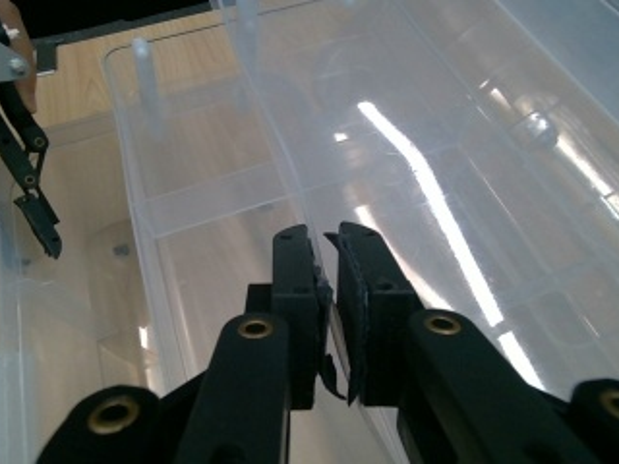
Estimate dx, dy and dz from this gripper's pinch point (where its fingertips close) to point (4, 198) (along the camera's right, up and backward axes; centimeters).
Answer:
(-17.6, 2.8, -11.5)

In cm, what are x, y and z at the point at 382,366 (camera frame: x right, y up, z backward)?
(1.4, -2.6, -8.1)

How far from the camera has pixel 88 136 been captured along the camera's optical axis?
26.3cm

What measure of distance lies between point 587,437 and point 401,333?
3.1 centimetres

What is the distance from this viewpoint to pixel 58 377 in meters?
0.273

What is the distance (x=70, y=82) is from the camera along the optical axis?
1.374 ft

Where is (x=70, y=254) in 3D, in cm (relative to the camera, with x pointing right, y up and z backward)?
(-18.8, -1.8, -32.0)

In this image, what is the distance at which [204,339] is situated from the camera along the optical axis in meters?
0.289

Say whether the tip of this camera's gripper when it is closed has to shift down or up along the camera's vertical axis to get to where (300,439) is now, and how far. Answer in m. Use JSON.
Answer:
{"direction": "down", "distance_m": 0.121}

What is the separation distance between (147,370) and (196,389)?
239 millimetres

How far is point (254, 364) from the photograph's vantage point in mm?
62

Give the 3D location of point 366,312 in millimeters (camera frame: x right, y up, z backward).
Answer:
(11, -15, -79)

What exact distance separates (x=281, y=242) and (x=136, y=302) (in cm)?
23.9

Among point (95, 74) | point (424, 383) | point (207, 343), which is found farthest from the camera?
point (95, 74)

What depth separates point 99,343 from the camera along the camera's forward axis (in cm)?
28.6

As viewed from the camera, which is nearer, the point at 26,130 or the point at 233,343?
the point at 233,343

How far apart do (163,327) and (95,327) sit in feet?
0.162

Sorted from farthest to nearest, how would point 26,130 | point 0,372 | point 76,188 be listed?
1. point 76,188
2. point 26,130
3. point 0,372

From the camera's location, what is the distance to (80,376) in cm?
27.4

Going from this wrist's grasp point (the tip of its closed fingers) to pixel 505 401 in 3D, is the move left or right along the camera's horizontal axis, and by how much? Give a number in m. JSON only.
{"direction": "right", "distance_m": 0.022}

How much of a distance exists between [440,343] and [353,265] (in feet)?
0.089

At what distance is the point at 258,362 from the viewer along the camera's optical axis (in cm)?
6.3

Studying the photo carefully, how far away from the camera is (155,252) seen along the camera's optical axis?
0.319m

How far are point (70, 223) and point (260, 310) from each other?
12.26 inches

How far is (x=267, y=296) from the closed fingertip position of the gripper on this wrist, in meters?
0.028

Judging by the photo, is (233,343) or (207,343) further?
(207,343)
